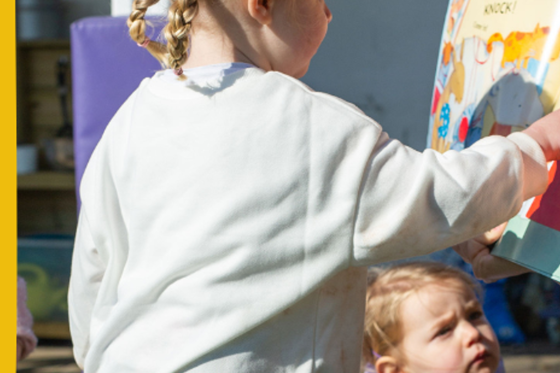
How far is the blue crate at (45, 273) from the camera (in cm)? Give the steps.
Edge pixels: (45, 235), (43, 321)
Real size ≈ 35.5 cm
Size in the image = sqrt((45 - 43)^2 + (321 - 235)^2) = 86 px
Focal length ≈ 950 px
Depth = focal length * real size / size in the image = 950 * 35.5 / 86 = 392.2 cm
